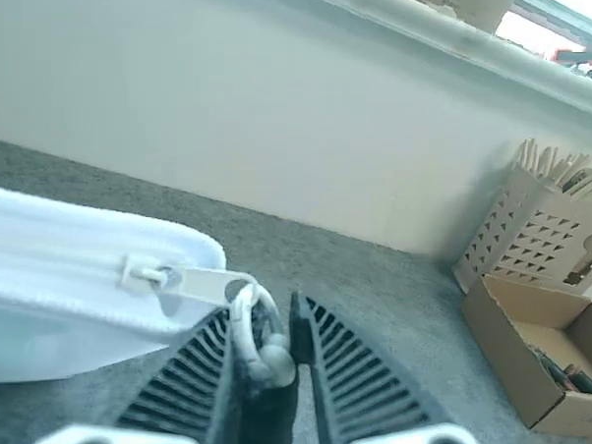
Operator: Depth of the pale wall at 235,99 from the viewer (cm)? Tell me briefly.
Robot: I'd estimate 50.4 cm.
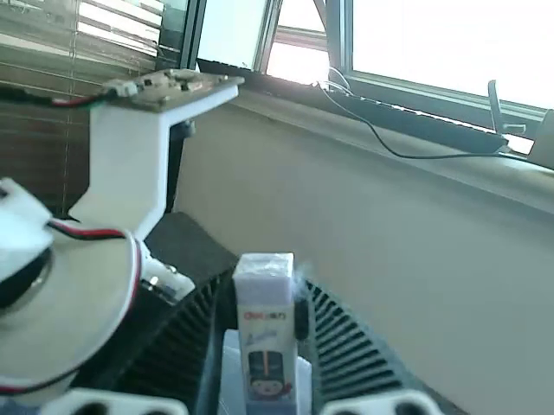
Operator: Depth of the point at 518,121 from the viewer (cm)? Tell me briefly.
Robot: I'd estimate 68.8 cm.
